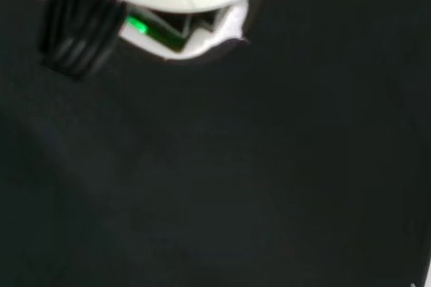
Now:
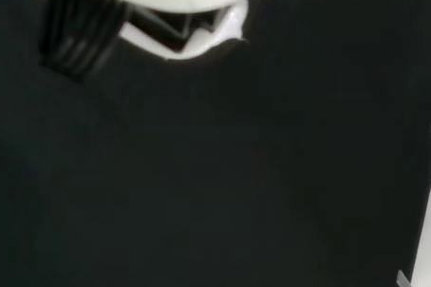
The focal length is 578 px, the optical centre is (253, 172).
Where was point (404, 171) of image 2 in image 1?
[419, 187]
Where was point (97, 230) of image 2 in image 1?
[137, 248]
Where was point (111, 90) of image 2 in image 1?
[153, 117]
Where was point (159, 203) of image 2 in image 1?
[193, 222]
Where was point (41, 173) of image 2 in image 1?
[89, 196]
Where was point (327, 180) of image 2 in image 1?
[346, 197]
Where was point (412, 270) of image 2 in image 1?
[424, 283]
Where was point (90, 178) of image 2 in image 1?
[132, 200]
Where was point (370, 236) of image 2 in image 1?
[385, 250]
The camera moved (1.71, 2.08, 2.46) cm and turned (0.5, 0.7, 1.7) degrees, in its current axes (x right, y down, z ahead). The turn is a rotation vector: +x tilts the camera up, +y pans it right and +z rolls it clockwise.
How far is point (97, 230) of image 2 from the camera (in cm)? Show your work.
In image 1: (137, 248)
Lens distortion: small
Without the rotation = (137, 248) rotated by (-0.5, -0.7, -1.7) degrees = (132, 257)
Shift in x = 132 - 97 = 35 px
Pixels from centre = 132 - 253 = -121 px
Depth = (focal length × move right - pixels from centre × move ahead) / shift = (578 × 1.71 - (-121) × 2.46) / 35 = (988.38 - (-297.66)) / 35 = 1286.04 / 35 = 36.7 cm
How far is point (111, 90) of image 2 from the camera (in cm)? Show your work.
In image 1: (153, 117)
Lens distortion: small
Without the rotation = (153, 117) rotated by (-0.5, -0.7, -1.7) degrees = (144, 125)
Shift in y = 125 - 90 = 35 px
Pixels from centre = 125 - 172 = -47 px
Depth = (focal length × move down - pixels from centre × move ahead) / shift = (578 × 2.08 - (-47) × 2.46) / 35 = (1202.24 - (-115.62)) / 35 = 1317.86 / 35 = 37.7 cm
